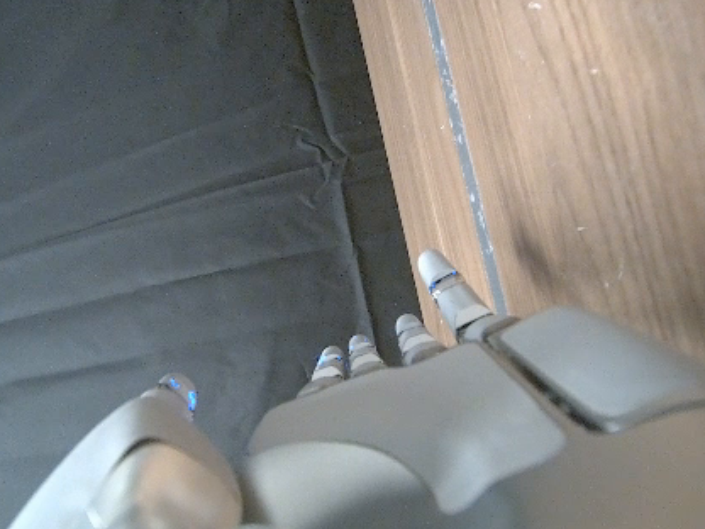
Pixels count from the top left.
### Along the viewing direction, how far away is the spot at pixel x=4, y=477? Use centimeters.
46.9

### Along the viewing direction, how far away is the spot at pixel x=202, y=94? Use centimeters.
54.1

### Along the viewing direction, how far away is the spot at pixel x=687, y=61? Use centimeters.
10.8

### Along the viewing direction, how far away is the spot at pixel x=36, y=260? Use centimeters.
50.9

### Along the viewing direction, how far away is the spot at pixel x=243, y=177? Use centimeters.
52.6

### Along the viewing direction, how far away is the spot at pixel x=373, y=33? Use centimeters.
45.8

